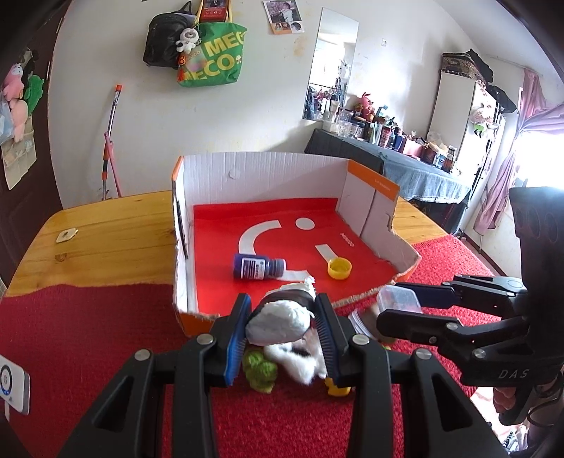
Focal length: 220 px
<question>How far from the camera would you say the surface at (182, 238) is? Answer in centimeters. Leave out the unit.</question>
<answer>24.4</answer>
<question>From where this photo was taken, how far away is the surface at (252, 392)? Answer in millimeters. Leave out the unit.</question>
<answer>148</answer>
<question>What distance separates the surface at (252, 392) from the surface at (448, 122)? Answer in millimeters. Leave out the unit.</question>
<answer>2221</answer>
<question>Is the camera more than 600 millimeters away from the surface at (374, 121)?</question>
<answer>Yes</answer>
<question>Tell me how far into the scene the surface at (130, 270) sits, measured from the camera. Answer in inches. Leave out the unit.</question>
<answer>9.2</answer>
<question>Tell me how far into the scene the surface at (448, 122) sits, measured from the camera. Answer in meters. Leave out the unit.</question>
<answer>1.255</answer>
